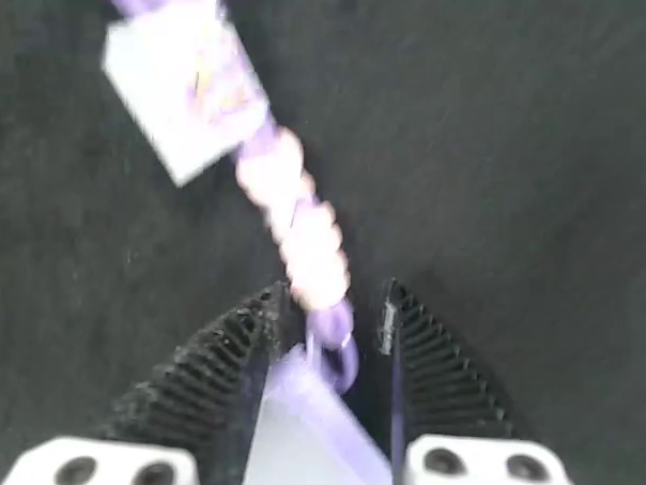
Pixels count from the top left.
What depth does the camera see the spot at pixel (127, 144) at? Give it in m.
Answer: 0.131 metres.
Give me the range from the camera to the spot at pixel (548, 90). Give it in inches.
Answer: 5.6 inches.
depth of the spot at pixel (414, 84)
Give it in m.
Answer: 0.137 metres.
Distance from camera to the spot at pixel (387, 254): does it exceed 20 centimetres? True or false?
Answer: False.
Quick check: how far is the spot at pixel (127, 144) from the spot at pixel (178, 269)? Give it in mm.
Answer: 37 millimetres.
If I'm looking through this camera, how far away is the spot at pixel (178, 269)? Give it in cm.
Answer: 14.1 centimetres.
